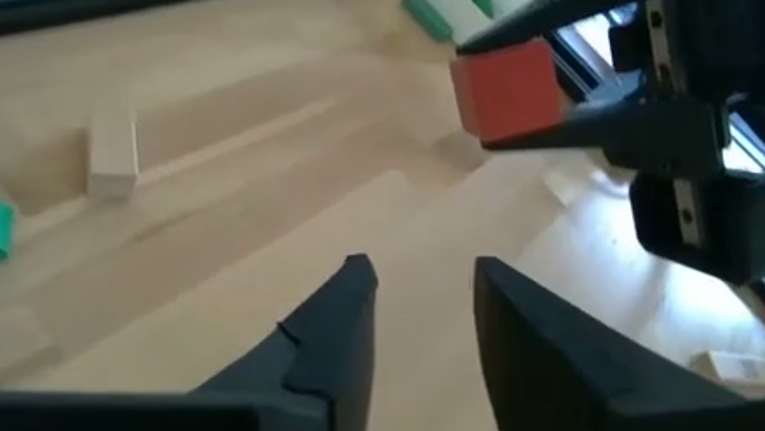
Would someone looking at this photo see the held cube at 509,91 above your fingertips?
Yes.
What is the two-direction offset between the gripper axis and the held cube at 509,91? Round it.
4 cm to the right; 2 cm up.
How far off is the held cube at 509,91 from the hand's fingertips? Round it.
11 cm.
